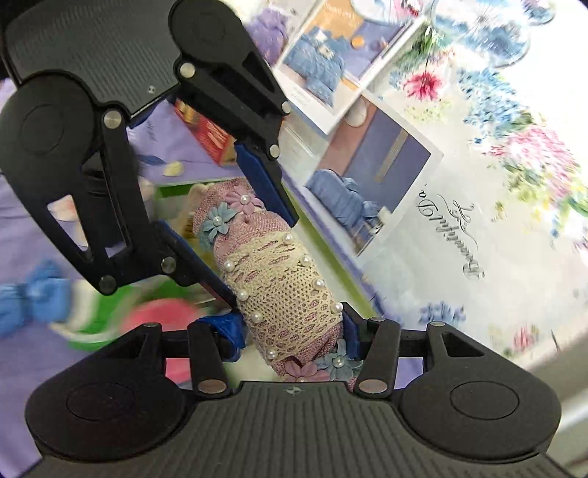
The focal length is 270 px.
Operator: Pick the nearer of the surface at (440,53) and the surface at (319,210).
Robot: surface at (440,53)
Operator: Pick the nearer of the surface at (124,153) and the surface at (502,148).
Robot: surface at (124,153)
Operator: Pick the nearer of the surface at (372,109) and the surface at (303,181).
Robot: surface at (372,109)
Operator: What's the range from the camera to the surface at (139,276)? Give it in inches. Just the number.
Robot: 3.8
